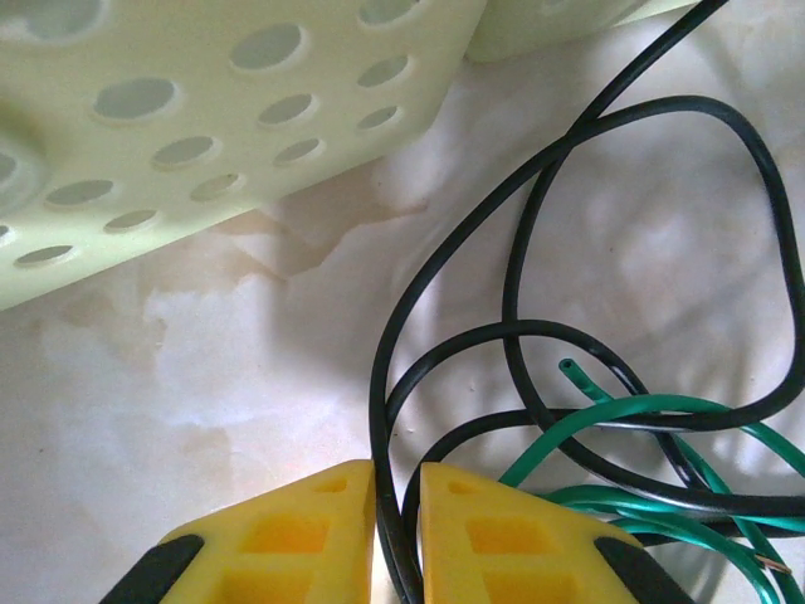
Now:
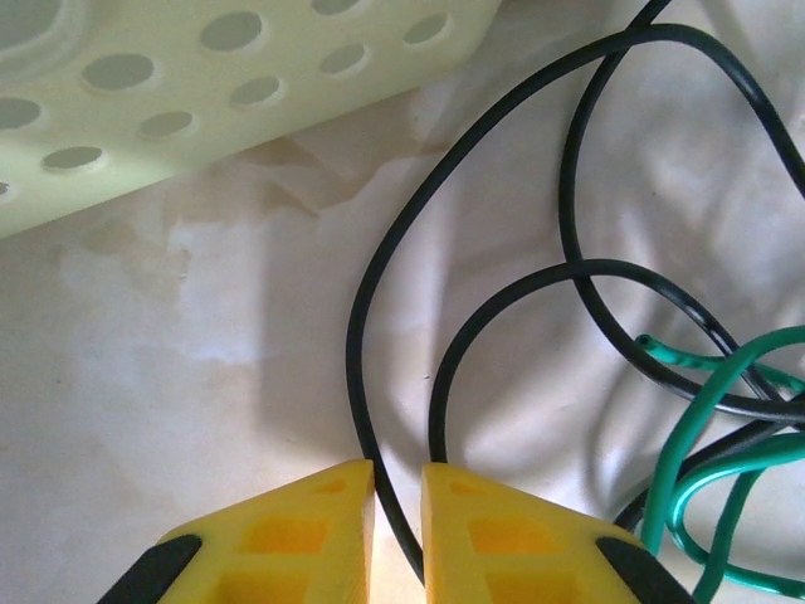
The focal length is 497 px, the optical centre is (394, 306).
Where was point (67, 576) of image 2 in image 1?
out of view
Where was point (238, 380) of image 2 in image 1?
[213, 443]
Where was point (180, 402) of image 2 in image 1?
[158, 466]
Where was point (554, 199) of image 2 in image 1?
[514, 258]
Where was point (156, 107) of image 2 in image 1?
[120, 210]
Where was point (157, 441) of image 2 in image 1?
[137, 504]
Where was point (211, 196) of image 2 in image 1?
[184, 267]
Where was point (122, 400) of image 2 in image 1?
[103, 466]
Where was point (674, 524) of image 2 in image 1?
hidden
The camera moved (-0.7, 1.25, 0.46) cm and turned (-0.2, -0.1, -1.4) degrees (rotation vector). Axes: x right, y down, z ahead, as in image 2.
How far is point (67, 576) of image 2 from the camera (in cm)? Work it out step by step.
Same point in image 1: out of view, so can't triangulate
Estimated depth: about 9.2 cm
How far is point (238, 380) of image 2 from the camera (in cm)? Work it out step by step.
Same point in image 1: (213, 443)
Lens distortion: small
Without the rotation = (213, 443) rotated by (0.2, 0.1, 1.4) degrees = (211, 437)
Shift in y = 437 - 380 = 57 px
Pixels from centre = 437 - 306 = 131 px
Depth = (focal length * move down - pixels from centre * move ahead) / shift = (497 * 1.25 - 131 * 0.46) / 57 = (621.25 - 60.26) / 57 = 560.99 / 57 = 9.8 cm
